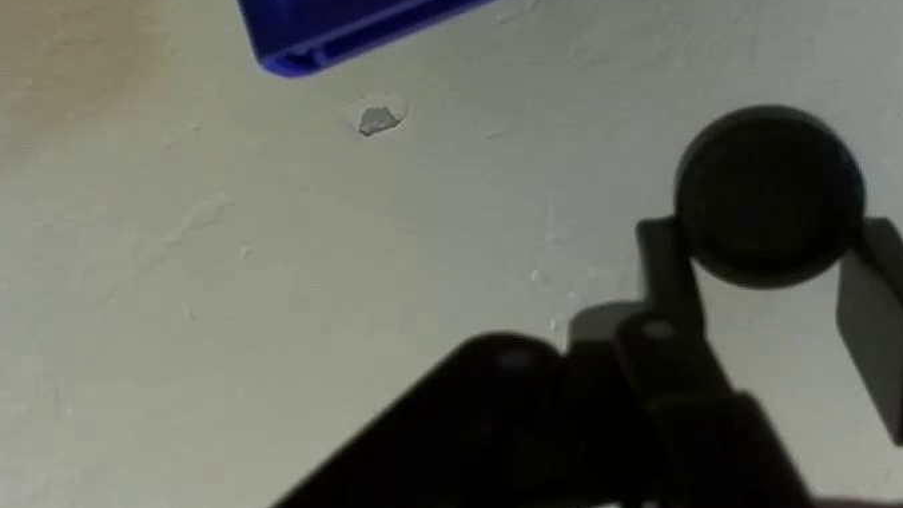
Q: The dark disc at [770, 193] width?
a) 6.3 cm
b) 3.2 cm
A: b
